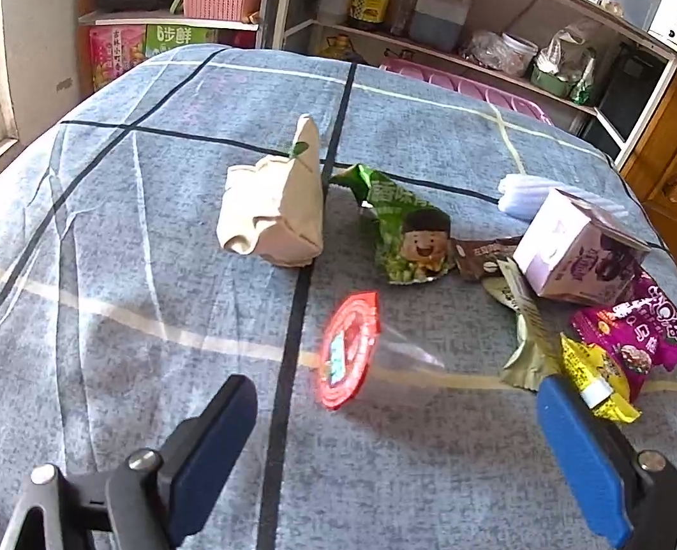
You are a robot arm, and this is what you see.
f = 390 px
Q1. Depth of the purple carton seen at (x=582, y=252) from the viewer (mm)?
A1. Roughly 171 mm

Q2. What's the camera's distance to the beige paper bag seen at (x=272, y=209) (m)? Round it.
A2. Roughly 0.16 m

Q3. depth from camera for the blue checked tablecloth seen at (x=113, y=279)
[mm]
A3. Roughly 173 mm

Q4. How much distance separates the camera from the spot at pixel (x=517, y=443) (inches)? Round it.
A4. Roughly 6 in

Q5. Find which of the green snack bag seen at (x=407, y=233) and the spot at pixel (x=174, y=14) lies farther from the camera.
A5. The spot at pixel (x=174, y=14)

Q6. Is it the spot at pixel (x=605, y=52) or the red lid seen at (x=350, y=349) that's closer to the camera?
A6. The red lid seen at (x=350, y=349)

